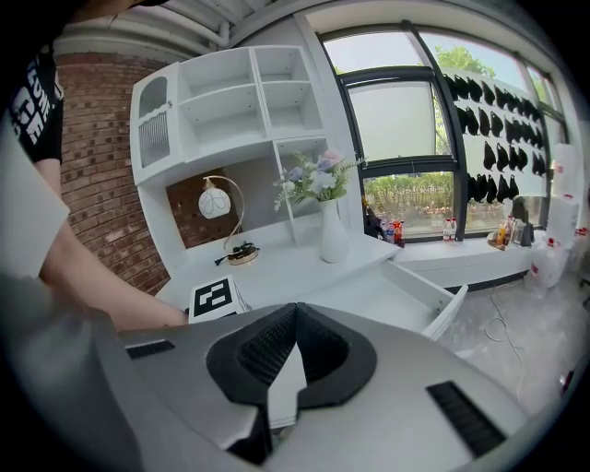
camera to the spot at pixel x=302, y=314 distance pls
91 mm.

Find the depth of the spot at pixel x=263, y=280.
447 mm.

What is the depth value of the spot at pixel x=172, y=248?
661 mm.

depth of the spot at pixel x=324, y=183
343 mm.

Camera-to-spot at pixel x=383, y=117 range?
860 mm.

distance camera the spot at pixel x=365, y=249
484 mm.

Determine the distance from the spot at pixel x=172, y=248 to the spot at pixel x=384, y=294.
1067 mm.

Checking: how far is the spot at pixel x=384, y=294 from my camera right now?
412 mm.

